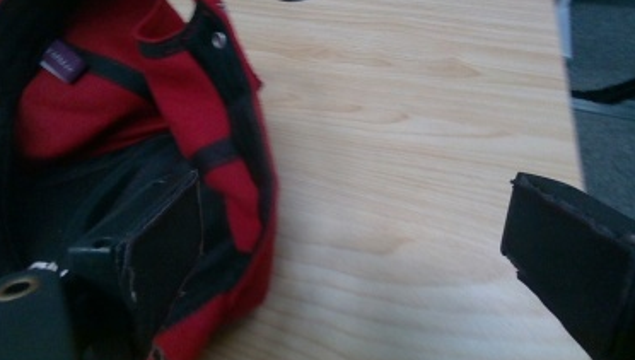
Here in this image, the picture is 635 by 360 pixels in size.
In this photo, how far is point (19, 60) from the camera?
0.204 metres

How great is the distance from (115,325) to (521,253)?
0.087m

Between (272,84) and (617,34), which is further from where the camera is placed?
(617,34)

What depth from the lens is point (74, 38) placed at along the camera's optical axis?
0.699 ft

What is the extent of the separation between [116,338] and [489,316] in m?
0.162

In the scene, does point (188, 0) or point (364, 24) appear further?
point (188, 0)

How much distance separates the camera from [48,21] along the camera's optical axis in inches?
7.99

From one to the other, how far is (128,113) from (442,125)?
20.6cm

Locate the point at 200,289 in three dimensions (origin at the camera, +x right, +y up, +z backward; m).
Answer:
(-0.056, -0.052, -0.178)

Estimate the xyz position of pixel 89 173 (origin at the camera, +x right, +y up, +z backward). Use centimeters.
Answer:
(-14.4, 0.4, -23.2)

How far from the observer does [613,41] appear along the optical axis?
4.399 feet

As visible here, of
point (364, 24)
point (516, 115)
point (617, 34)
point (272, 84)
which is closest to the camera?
point (516, 115)

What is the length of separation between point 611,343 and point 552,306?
0.51 inches

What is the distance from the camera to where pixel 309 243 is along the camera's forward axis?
0.201 meters

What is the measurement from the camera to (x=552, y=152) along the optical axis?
0.767 ft

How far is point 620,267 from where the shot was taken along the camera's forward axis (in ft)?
0.207

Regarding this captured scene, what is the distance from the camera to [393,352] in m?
0.166

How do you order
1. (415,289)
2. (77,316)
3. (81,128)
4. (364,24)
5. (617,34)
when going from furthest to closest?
1. (617,34)
2. (364,24)
3. (81,128)
4. (415,289)
5. (77,316)

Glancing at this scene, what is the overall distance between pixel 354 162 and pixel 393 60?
0.116 metres

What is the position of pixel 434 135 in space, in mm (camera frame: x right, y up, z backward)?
(78, 30, -247)

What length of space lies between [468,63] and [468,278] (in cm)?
18.4

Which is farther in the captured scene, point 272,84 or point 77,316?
point 272,84

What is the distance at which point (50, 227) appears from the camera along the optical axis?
8.32 inches
